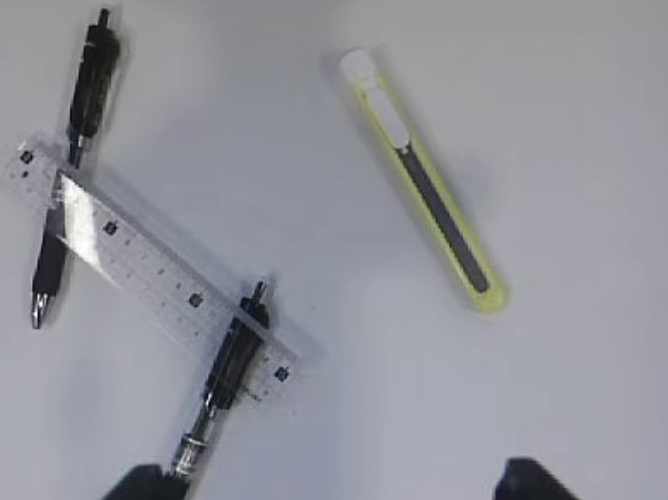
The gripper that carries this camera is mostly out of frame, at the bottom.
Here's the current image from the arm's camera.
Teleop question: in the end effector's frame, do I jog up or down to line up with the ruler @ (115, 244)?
Down.
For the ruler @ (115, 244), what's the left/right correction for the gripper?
Left 8.7 cm.
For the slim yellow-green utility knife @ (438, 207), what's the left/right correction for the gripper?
Right 5.3 cm.
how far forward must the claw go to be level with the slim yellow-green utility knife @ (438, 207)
24.5 cm.
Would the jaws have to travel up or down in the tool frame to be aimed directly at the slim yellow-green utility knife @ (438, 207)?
Down.
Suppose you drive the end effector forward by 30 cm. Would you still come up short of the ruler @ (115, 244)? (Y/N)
N.
